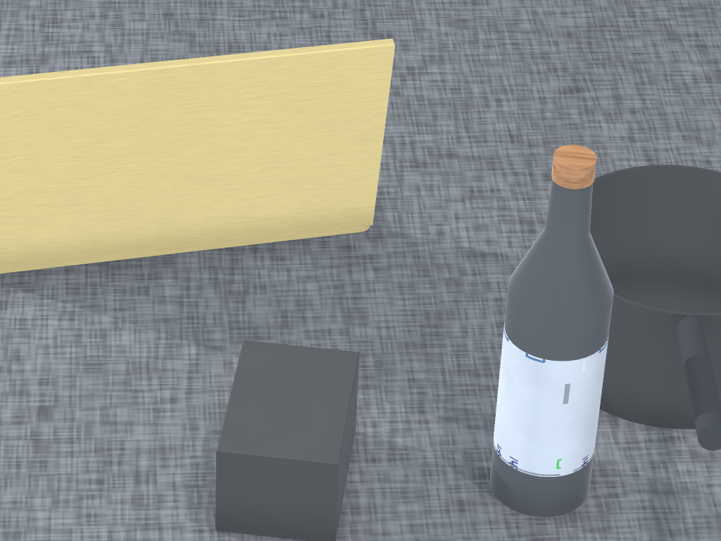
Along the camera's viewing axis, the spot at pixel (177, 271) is 2.2 meters out.
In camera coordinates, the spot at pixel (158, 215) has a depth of 2.2 meters.
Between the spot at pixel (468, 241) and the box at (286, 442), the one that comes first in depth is the box at (286, 442).
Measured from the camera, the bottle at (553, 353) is 1.9 meters away.
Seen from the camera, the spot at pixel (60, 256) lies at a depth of 2.2 meters.
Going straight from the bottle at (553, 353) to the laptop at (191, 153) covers 0.4 meters.
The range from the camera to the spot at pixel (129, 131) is 2.1 meters.
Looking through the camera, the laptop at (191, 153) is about 2.1 meters away.
